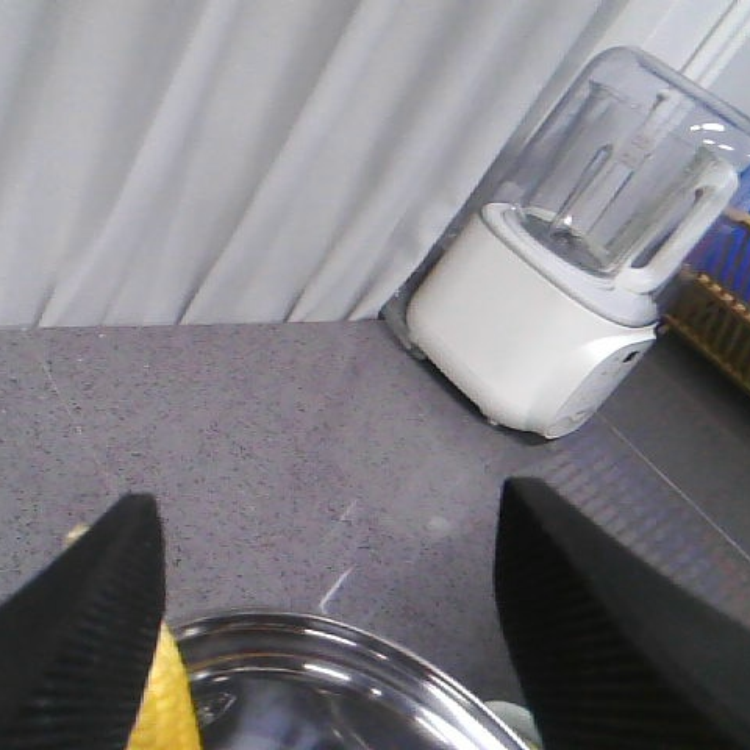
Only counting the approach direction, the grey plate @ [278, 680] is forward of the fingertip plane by 6.4 inches.
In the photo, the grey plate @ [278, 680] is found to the left of the gripper.
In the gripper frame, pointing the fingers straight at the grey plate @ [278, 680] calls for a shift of 0.8 inches to the left and 7.5 inches down.
